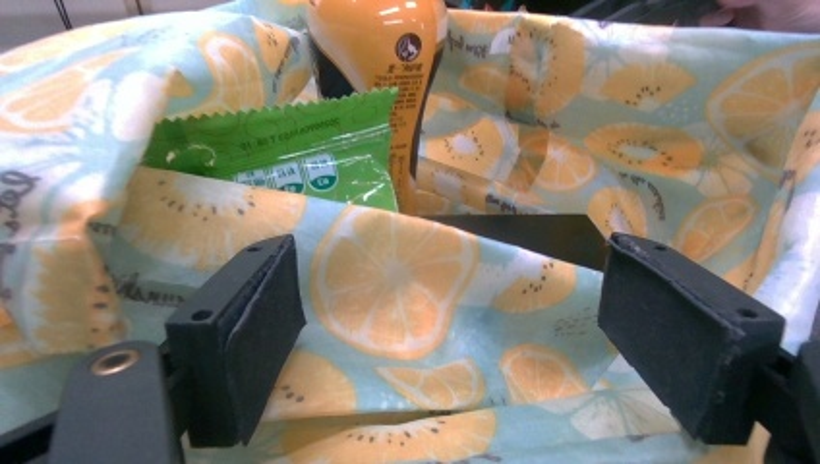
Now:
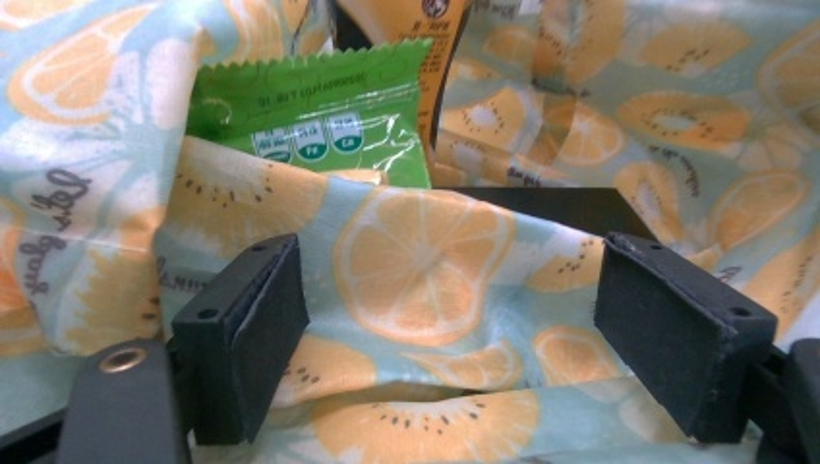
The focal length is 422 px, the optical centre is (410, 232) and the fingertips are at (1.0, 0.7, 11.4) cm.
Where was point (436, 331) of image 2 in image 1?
[404, 347]
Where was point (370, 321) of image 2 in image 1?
[344, 335]
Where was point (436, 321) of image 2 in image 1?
[404, 338]
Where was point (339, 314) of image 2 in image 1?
[315, 326]
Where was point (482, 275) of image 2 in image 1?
[450, 296]
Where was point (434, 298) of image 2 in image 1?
[402, 316]
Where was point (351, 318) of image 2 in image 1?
[326, 331]
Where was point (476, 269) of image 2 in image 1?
[444, 290]
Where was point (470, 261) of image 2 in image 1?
[438, 283]
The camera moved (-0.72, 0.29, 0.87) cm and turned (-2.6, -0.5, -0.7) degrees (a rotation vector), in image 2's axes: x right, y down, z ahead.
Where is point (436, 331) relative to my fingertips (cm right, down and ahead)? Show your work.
In image 1: (404, 347)
Lens distortion: small
With the camera's turn undone = (404, 347) rotated by (2.6, 0.5, 0.7) degrees = (406, 327)
Parallax in x = 406 - 436 = -30 px
Pixels from centre = 406 - 410 = -4 px
Depth = (focal length * move right - pixels from centre * move ahead) / parallax = (422 * (-0.72) - (-4) * 0.87) / (-30) = (-303.84 - (-3.48)) / (-30) = -300.36 / (-30) = 10.0 cm
Right of the camera = (x - centre x) * depth / focal length = (436 - 410) * 10.0 / 422 = 0.6 cm
Down from the camera = (y - centre y) * depth / focal length = (331 - 232) * 10.0 / 422 = 2.3 cm
Offset = (right, down, depth) - fingertips = (0.6, 2.3, 10.0) - (1.0, 0.7, 11.4) = (-0.4, 1.6, -1.4) cm
Is that point where the fingertips would close? maybe
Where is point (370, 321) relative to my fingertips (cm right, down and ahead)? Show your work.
In image 1: (344, 335)
Lens distortion: small
With the camera's turn undone = (344, 335) rotated by (2.6, 0.5, 0.7) degrees = (347, 314)
Parallax in x = 347 - 370 = -23 px
Pixels from centre = 347 - 410 = -63 px
Depth = (focal length * move right - pixels from centre * move ahead) / parallax = (422 * (-0.72) - (-63) * 0.87) / (-23) = (-303.84 - (-54.81)) / (-23) = -249.03 / (-23) = 10.8 cm
Right of the camera = (x - centre x) * depth / focal length = (370 - 410) * 10.8 / 422 = -1.0 cm
Down from the camera = (y - centre y) * depth / focal length = (321 - 232) * 10.8 / 422 = 2.3 cm
Offset = (right, down, depth) - fingertips = (-1.0, 2.3, 10.8) - (1.0, 0.7, 11.4) = (-2.0, 1.6, -0.6) cm
Is that point where the fingertips would close? maybe
